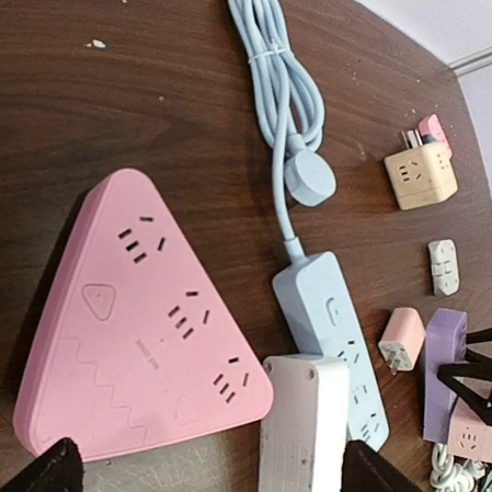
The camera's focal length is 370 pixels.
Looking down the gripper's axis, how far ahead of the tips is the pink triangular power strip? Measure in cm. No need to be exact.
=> 7 cm.
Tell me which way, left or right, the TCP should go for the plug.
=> Right.
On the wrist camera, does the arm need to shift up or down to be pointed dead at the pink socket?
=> Down.
